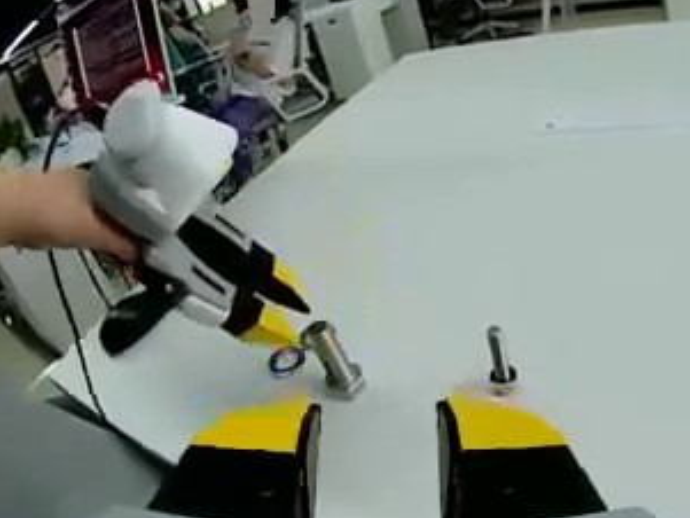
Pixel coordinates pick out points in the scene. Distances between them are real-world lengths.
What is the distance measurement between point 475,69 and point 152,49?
0.671 m

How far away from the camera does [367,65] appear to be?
351.9 cm

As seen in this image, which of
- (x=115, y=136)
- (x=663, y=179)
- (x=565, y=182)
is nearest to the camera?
(x=115, y=136)

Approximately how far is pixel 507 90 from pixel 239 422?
0.831 m

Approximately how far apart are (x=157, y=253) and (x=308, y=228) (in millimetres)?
354

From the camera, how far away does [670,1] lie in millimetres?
2036

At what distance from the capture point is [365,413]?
35.0cm

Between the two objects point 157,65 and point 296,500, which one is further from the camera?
point 157,65

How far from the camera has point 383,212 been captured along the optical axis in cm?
58.8

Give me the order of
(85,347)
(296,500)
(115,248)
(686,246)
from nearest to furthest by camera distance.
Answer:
(296,500), (115,248), (686,246), (85,347)

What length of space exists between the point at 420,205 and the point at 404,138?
23.4 cm

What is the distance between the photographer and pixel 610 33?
902 mm

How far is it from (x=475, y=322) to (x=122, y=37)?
2.432ft

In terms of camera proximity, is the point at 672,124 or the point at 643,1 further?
the point at 643,1

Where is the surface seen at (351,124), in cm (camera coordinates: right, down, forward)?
(1.3, -25.9, 91.1)

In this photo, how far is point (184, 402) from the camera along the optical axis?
42.1 cm

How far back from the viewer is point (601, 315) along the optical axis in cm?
33.7

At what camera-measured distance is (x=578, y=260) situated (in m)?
0.397

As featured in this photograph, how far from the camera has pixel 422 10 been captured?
12.682 feet

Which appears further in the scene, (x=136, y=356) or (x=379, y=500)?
(x=136, y=356)

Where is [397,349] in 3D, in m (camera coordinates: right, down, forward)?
(0.043, 0.075, 0.394)

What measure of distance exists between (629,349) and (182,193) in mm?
313

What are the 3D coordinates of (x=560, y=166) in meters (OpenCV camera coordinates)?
(0.259, -0.106, 0.533)
